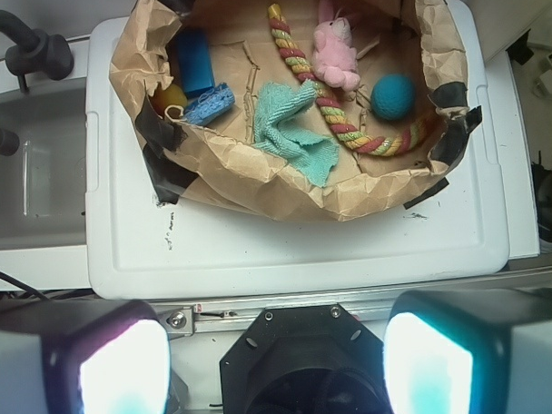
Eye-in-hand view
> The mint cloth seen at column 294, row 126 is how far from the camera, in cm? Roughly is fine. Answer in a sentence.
The mint cloth seen at column 294, row 126 sits about 28 cm away.
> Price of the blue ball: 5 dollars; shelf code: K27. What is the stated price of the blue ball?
5 dollars
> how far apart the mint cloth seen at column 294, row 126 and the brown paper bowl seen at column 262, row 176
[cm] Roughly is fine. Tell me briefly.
~11 cm
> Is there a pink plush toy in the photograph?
Yes, a pink plush toy is present.
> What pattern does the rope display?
The rope displays a twisted pattern of multicoloured bands.
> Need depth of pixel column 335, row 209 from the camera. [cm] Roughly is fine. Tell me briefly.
Maybe 21 cm.
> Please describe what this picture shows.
The picture shows an overhead view of a brown paper container holding various soft and colourful items, placed on a white plastic surface beside a grey sink, with parts of a gripper in the foreground.
